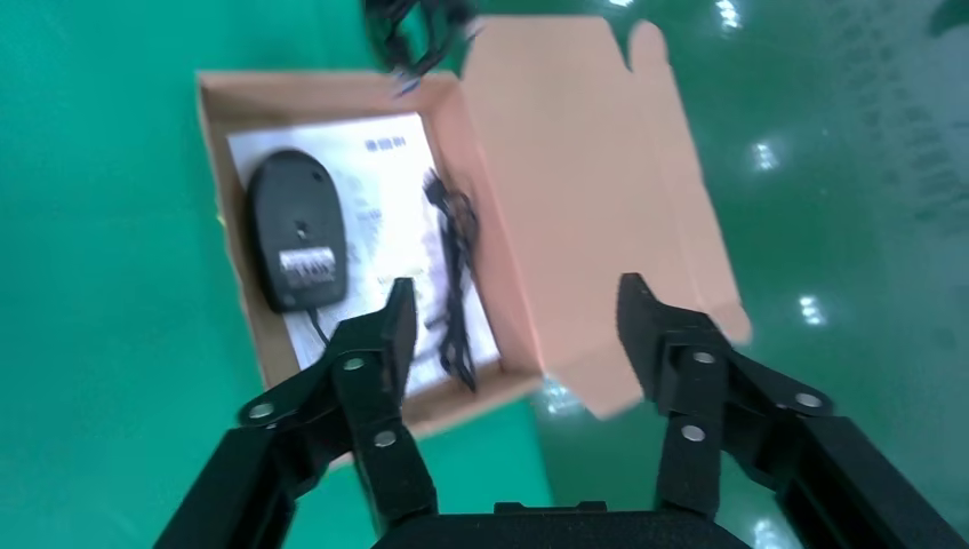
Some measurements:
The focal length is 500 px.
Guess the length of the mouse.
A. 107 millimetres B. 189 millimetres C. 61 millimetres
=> A. 107 millimetres
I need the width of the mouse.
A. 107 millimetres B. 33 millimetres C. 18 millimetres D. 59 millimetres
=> D. 59 millimetres
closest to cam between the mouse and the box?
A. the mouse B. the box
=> A. the mouse
